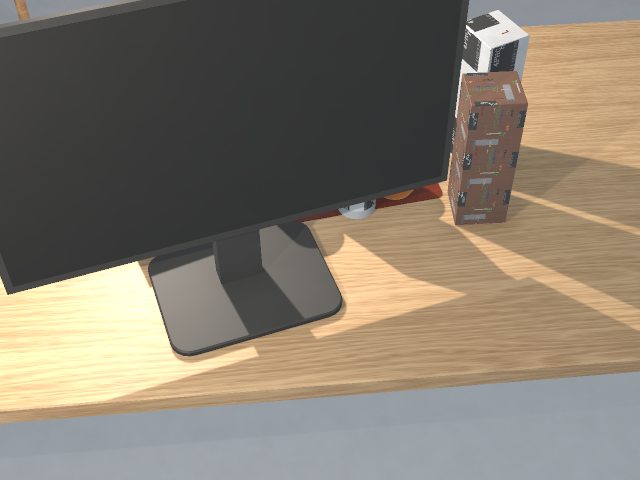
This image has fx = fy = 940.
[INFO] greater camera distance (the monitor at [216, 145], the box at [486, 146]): box
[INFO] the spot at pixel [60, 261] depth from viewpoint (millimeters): 1052
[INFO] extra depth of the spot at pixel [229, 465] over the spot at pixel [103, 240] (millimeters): 890
